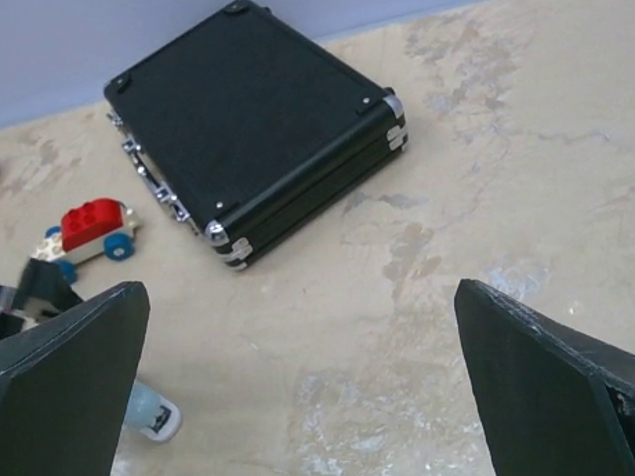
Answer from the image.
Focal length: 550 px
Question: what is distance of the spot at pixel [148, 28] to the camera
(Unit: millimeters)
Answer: The depth is 660mm.

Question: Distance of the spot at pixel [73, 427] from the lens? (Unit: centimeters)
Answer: 10.3cm or so.

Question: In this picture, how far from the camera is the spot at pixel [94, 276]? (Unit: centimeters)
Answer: Somewhere near 53.2cm.

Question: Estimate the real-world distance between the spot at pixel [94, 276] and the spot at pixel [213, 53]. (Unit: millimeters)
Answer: ~267mm

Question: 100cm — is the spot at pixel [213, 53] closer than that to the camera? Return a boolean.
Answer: true

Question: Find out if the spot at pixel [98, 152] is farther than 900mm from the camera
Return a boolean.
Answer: false

